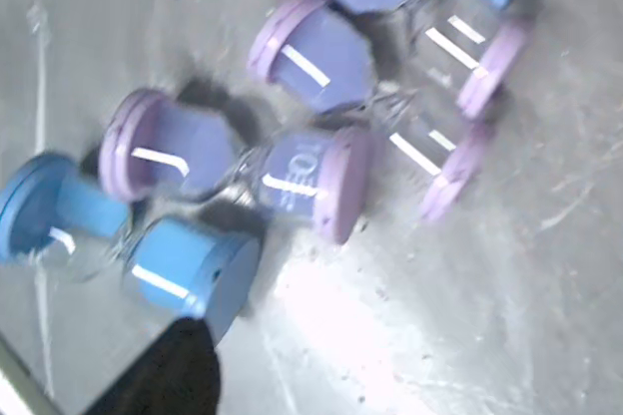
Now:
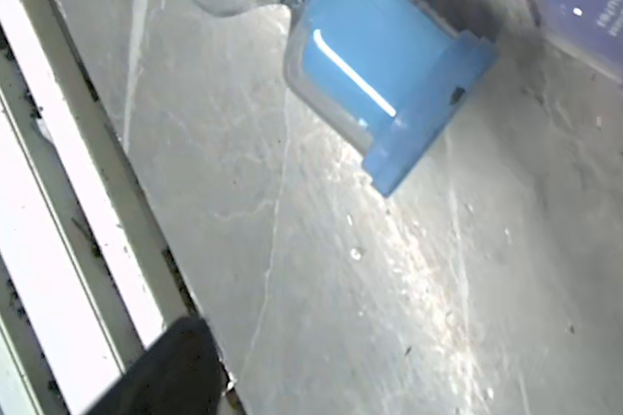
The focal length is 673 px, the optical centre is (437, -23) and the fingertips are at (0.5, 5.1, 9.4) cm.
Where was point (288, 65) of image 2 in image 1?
[127, 293]
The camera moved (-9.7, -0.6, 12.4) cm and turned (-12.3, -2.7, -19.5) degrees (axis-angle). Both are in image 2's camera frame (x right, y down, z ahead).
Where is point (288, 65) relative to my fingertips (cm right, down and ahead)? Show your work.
In image 1: (127, 293)
Lens distortion: small
Corrected for the turn = (127, 293) rotated by (12.3, 2.7, 19.5) degrees = (123, 24)
Disparity in x = 123 − 288 = -165 px
Pixels from centre = 123 − 437 = -314 px
Depth = (focal length × move right − pixels from centre × move ahead) ÷ disparity = (673 × (-9.7) − (-314) × 12.4) ÷ (-165) = (-6528.1 − (-3893.6)) ÷ (-165) = -2634.5 ÷ (-165) = 16.0 cm
Right of the camera = (x − centre x) × depth ÷ focal length = (288 − 437) × 16.0 ÷ 673 = -3.5 cm
Down from the camera = (y − centre y) × depth ÷ focal length = (65 − (-23)) × 16.0 ÷ 673 = 2.1 cm
Offset = (right, down, depth) − fingertips = (-3.5, 2.1, 16.0) − (0.5, 5.1, 9.4) = (-4.0, -3.0, 6.6) cm
Between the fingers? no
